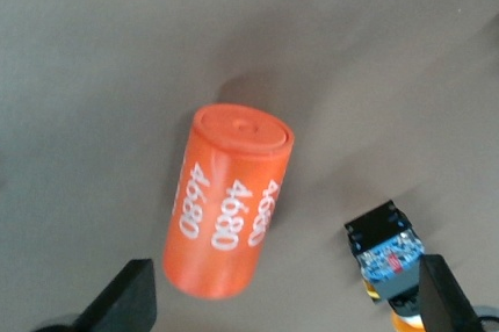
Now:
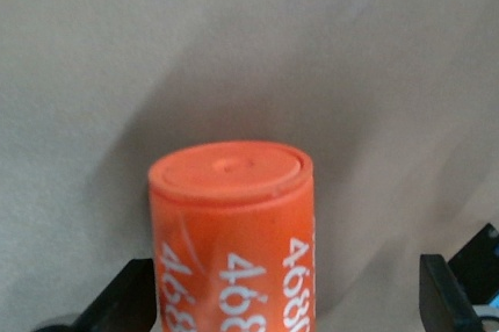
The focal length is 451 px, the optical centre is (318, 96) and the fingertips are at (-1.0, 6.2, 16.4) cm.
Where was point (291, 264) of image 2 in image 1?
[266, 195]
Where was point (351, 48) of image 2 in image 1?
[336, 67]
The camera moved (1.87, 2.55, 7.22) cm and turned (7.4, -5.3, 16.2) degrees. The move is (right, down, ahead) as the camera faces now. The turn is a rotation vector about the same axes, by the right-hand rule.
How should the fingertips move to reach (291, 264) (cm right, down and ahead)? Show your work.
In image 1: (266, 195)
Lens distortion: small
Without the rotation = (266, 195) rotated by (-7.4, 5.3, -16.2) degrees = (345, 262)
Shift in x = 345 − 291 = 54 px
Pixels from centre = 345 − 318 = 27 px
Depth = (focal length × move right − pixels from centre × move ahead) ÷ shift = (451 × 1.87 − 27 × 7.22) ÷ 54 = (843.37 − 194.94) ÷ 54 = 648.43 ÷ 54 = 12.0 cm
Right of the camera = (x − centre x) × depth ÷ focal length = (291 − 318) × 12.0 ÷ 451 = -0.7 cm
Down from the camera = (y − centre y) × depth ÷ focal length = (264 − 96) × 12.0 ÷ 451 = 4.5 cm
From the fingertips = (right, down, depth) − fingertips = (-0.7, 4.5, 12.0) − (-1.0, 6.2, 16.4) = (0.3, -1.7, -4.4) cm
Would closing now pinch that exact spot? no
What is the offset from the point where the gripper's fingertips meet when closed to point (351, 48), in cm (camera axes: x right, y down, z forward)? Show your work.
In image 1: (336, 67)
Lens distortion: small
Without the rotation = (336, 67) rotated by (-7.4, 5.3, -16.2) degrees = (377, 115)
Shift in y = 115 − 48 = 67 px
Pixels from centre = 115 − 96 = 19 px
Depth = (focal length × move down − pixels from centre × move ahead) ÷ shift = (451 × 2.55 − 19 × 7.22) ÷ 67 = (1150.05 − 137.18) ÷ 67 = 1012.87 ÷ 67 = 15.1 cm
Right of the camera = (x − centre x) × depth ÷ focal length = (351 − 318) × 15.1 ÷ 451 = 1.1 cm
Down from the camera = (y − centre y) × depth ÷ focal length = (48 − 96) × 15.1 ÷ 451 = -1.6 cm
From the fingertips = (right, down, depth) − fingertips = (1.1, -1.6, 15.1) − (-1.0, 6.2, 16.4) = (2.1, -7.8, -1.3) cm
Would closing now pinch that exact spot? no
